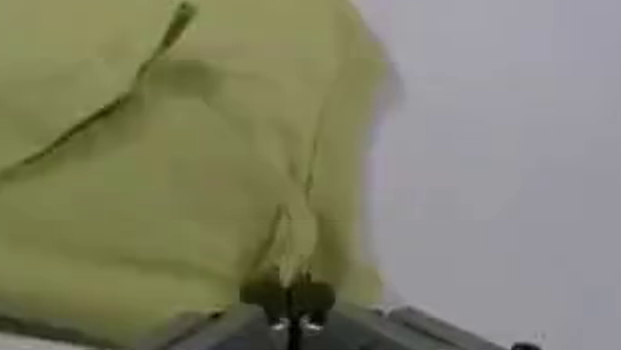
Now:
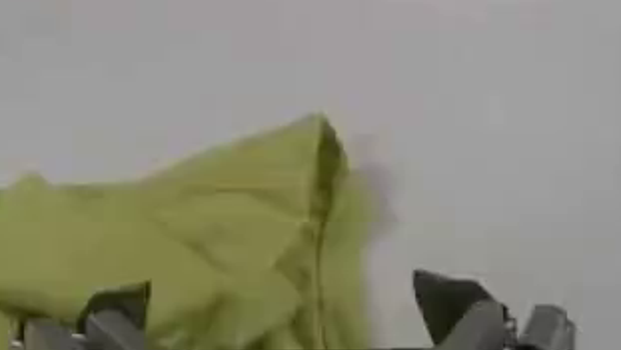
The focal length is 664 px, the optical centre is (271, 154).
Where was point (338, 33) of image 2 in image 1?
out of view
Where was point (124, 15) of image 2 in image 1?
out of view
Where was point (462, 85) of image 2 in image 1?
[464, 2]
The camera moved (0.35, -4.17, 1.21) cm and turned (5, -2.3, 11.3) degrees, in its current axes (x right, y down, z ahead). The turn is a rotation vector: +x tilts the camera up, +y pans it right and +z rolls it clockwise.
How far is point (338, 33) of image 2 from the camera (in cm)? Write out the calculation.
In image 1: out of view, so can't triangulate
Depth by eye: about 48.7 cm
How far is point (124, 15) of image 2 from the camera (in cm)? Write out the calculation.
In image 1: out of view, so can't triangulate
Depth by eye: about 51.7 cm
